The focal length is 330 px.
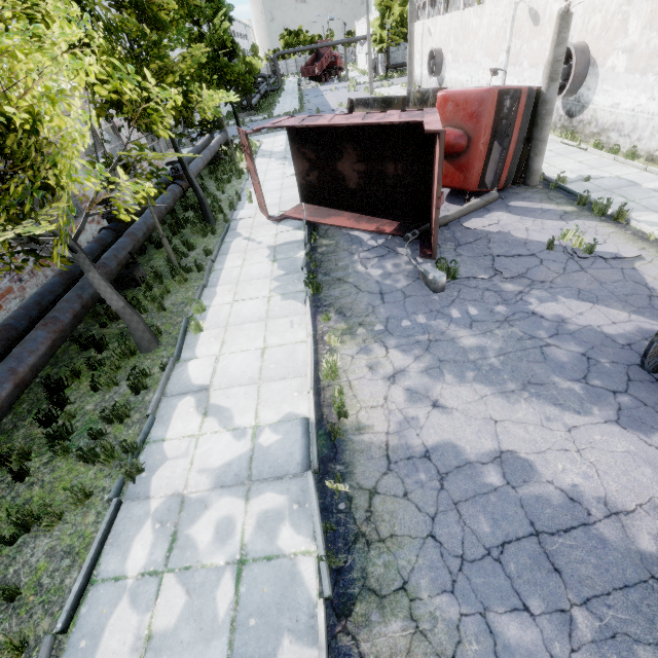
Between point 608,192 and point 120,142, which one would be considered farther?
point 120,142

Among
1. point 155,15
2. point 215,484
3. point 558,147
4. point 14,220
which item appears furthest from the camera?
point 558,147

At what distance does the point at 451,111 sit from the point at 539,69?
37.0ft

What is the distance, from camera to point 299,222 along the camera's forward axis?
1219 centimetres

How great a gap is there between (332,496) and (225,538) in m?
1.53

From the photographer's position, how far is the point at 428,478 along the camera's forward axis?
465 cm

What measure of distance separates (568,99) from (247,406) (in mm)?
19554

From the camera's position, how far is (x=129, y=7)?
875 centimetres

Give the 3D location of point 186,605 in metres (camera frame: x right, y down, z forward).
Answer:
(-1.70, 3.30, 3.93)

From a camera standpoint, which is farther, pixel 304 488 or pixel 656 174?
pixel 656 174

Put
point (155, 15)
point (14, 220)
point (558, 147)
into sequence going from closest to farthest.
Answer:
1. point (14, 220)
2. point (155, 15)
3. point (558, 147)

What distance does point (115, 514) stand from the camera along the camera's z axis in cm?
486

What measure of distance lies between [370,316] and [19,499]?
707 cm

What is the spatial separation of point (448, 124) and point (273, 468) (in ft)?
36.8

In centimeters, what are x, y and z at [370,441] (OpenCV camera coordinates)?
(66, 178, 521)

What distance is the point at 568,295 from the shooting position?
23.4 ft

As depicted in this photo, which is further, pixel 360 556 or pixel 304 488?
pixel 304 488

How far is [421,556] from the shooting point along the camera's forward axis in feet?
13.0

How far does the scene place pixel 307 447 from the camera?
522cm

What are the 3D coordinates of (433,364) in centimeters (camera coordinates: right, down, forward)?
(197, 67, 621)

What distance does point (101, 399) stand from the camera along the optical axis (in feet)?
22.2

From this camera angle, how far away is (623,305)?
6.66 meters

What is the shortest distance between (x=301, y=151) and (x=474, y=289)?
8.30m
